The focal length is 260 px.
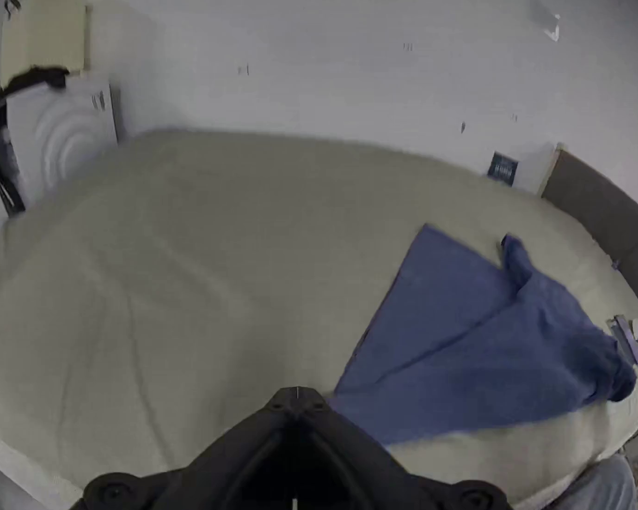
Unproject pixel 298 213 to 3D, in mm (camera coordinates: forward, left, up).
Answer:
(455, 35, 73)

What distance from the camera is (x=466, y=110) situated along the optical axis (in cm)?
96.3

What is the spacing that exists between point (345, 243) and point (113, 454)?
39.4 cm

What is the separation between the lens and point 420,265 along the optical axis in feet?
1.27

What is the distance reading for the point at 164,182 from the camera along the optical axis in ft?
1.65

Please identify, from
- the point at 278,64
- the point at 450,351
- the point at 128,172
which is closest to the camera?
the point at 450,351

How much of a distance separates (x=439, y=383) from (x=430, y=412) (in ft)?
0.12

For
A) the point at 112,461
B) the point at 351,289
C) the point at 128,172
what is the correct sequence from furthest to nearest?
the point at 128,172 → the point at 351,289 → the point at 112,461

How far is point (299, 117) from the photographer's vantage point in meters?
1.01

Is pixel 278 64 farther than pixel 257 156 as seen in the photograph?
Yes

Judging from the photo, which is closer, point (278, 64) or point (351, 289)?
point (351, 289)

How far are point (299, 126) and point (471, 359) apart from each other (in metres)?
1.06

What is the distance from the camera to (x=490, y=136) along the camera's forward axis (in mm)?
1021

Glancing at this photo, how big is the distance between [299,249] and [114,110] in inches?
51.59

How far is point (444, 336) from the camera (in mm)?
287

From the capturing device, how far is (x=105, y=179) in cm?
51.0

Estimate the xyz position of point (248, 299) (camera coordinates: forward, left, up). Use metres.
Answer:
(0.288, 0.080, -0.050)

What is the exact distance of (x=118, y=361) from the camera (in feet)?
0.65

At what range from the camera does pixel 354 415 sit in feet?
0.67

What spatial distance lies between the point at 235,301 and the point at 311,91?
0.99 metres

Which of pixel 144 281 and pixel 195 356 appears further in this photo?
pixel 144 281

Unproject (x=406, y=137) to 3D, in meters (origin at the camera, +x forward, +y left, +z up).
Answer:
(1.062, -0.388, 0.524)

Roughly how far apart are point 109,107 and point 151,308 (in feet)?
3.71
